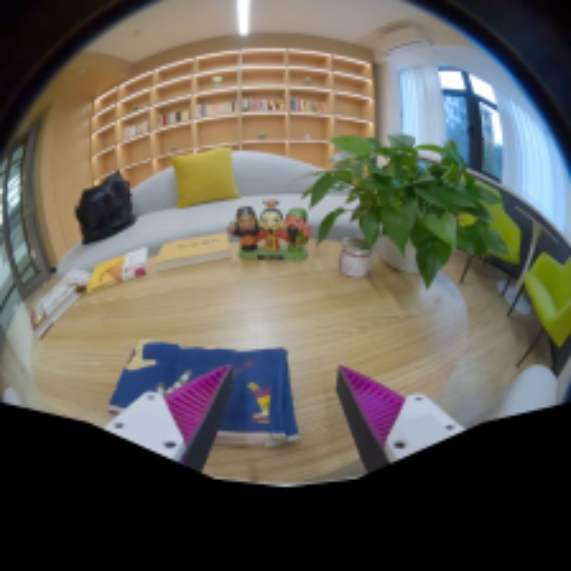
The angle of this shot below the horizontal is 35°.
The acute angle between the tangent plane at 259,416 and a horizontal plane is 2°.
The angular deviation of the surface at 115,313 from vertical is 90°.
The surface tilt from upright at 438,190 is 58°.
